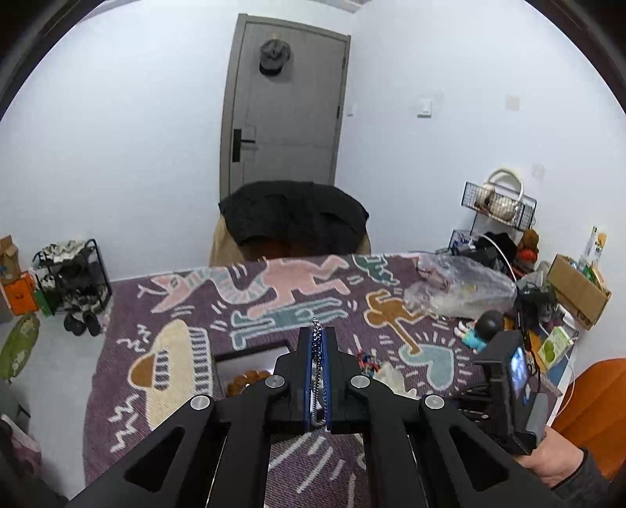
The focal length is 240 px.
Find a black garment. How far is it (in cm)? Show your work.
Location: (316, 217)
Edges: (219, 205), (365, 226)
Apparent span = √((365 − 219)² + (226 − 205)²) = 148 px
True span ≈ 47.8 cm
Distance from the camera = focal length × true span / apparent span = 240 × 47.8 / 148 = 77.5 cm
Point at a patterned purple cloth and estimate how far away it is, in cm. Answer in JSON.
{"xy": [170, 323], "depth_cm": 37.5}
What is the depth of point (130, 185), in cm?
118.2
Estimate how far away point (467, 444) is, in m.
0.04
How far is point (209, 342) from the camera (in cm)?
35.8
